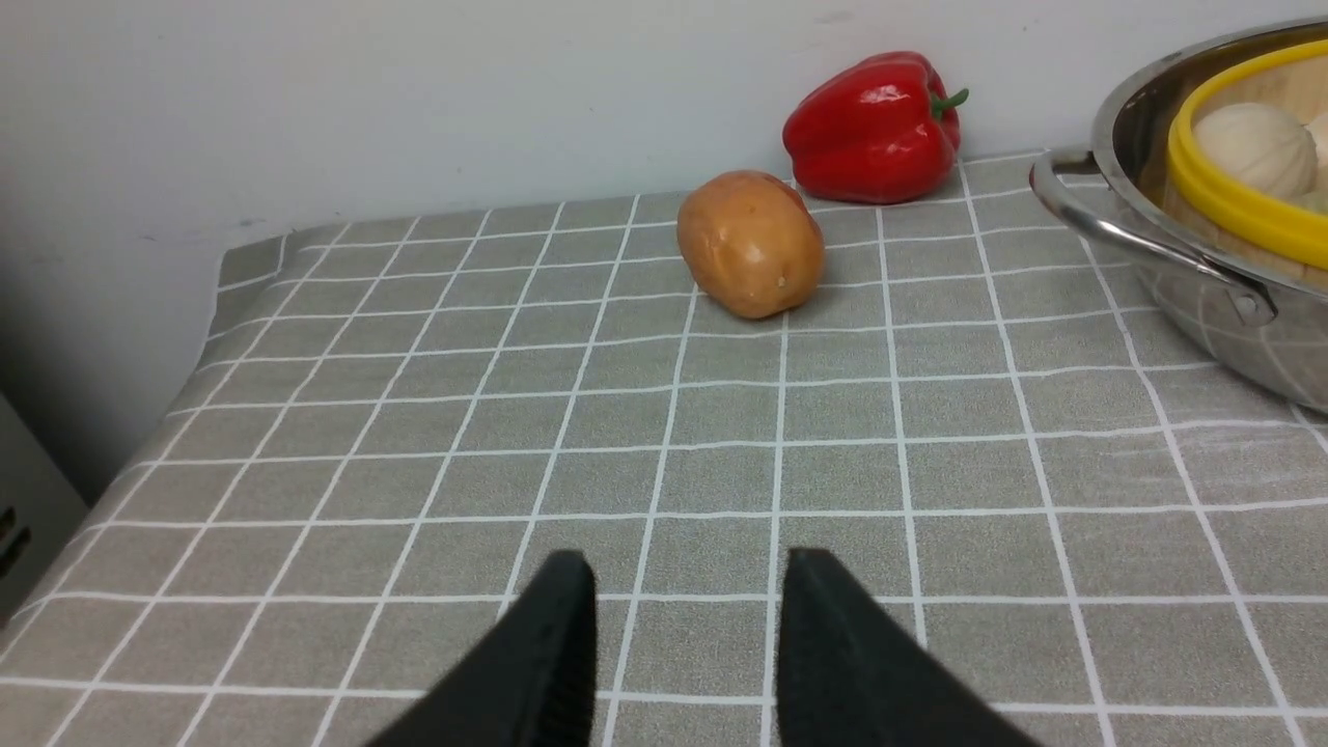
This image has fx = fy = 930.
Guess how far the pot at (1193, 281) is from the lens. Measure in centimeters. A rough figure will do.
33

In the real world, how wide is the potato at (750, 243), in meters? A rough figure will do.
0.06

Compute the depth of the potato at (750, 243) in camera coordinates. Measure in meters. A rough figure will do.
0.41

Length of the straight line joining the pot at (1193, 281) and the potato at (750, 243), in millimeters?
170

